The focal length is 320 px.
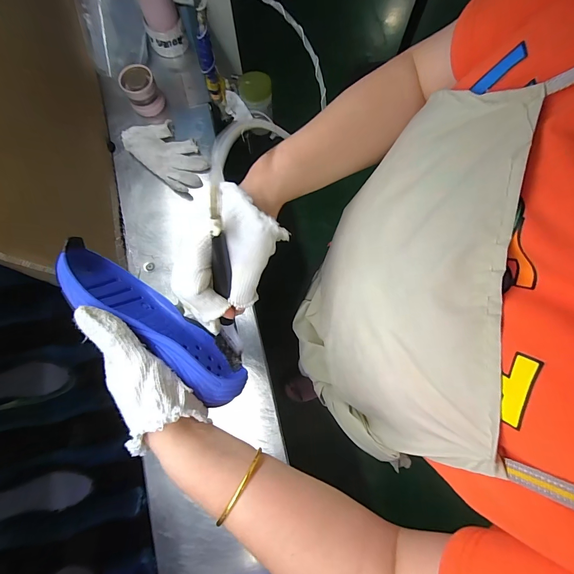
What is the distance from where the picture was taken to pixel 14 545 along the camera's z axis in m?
0.549

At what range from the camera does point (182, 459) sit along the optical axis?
0.242 m

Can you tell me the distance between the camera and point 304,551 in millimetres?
224

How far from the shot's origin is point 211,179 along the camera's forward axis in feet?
2.146

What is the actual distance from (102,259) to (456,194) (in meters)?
0.308

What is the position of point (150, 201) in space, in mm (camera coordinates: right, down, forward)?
(-270, -169, 638)

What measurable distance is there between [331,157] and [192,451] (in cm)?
27.3

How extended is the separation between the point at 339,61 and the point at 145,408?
1.984m

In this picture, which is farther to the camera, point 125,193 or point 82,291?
point 125,193

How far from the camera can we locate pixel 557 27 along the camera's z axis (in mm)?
163

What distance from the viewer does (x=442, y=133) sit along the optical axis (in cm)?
20.6

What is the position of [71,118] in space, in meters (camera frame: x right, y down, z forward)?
(-0.459, -0.359, 0.685)

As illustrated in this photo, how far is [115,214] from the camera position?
61.3 cm

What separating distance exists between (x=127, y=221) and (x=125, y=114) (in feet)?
0.812

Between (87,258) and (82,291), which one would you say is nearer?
(82,291)

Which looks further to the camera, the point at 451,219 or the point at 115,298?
the point at 115,298

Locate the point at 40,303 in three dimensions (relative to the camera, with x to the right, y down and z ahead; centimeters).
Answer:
(-47.3, 3.2, 61.8)

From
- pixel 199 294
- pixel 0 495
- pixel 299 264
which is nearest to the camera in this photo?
pixel 199 294

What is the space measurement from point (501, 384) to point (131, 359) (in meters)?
0.248

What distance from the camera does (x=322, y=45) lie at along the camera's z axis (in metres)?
1.582

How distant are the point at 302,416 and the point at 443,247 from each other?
113.8 cm

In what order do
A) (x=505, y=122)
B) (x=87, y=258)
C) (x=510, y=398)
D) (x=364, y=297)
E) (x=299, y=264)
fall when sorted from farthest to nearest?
1. (x=299, y=264)
2. (x=87, y=258)
3. (x=364, y=297)
4. (x=505, y=122)
5. (x=510, y=398)

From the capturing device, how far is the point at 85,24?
0.679 metres
